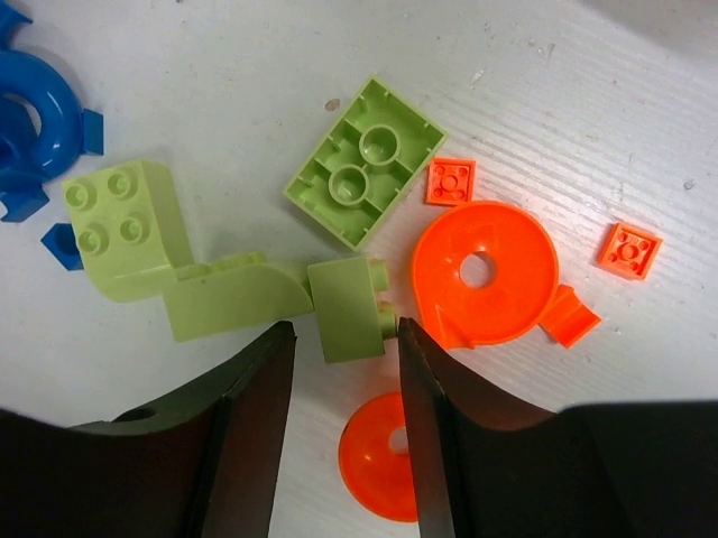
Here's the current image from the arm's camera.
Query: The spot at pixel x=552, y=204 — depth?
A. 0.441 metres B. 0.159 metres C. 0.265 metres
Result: B
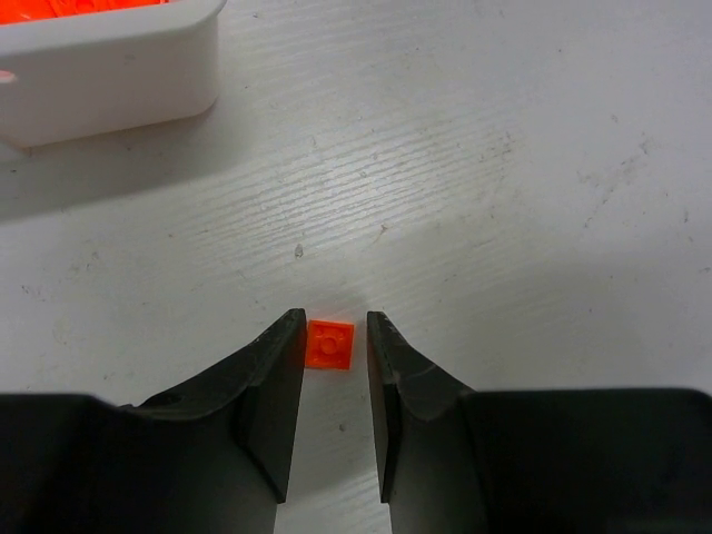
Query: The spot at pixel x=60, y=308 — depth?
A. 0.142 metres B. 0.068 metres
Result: A
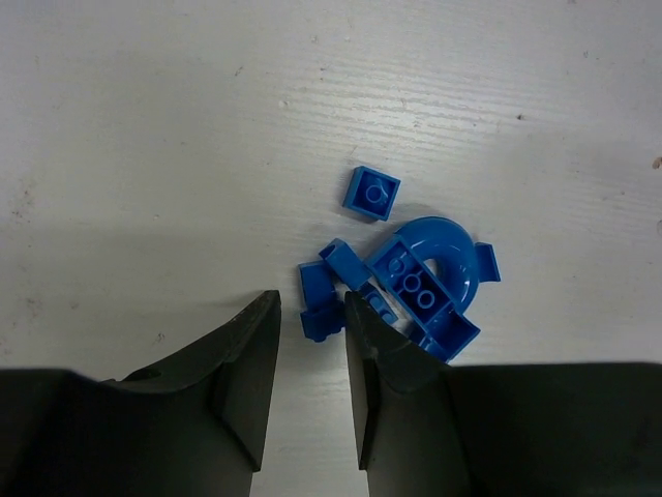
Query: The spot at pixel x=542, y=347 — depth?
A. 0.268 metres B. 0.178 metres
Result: B
